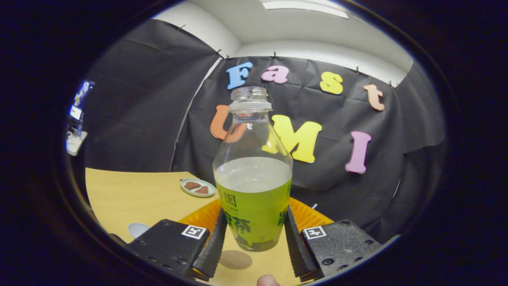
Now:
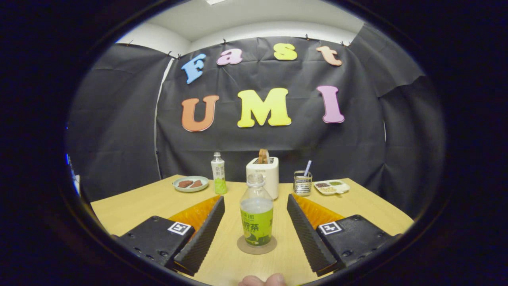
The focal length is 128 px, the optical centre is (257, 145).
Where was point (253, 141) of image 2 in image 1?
hidden
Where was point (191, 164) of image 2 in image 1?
[205, 168]
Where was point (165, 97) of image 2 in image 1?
[203, 95]
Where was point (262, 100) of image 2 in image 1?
[294, 130]
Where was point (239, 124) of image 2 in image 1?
[264, 147]
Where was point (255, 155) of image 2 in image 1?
hidden
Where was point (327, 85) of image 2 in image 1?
[362, 132]
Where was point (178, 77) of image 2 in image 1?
[221, 79]
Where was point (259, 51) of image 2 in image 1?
[305, 76]
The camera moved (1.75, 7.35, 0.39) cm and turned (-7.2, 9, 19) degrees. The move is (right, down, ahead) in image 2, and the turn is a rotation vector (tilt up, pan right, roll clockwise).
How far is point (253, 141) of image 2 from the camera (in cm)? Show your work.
In image 1: hidden, so can't triangulate
Estimated depth ≈ 75.5 cm
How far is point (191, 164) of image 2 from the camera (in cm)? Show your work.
In image 1: (205, 168)
Lens distortion: too large to triangulate
Estimated depth ≈ 81.9 cm
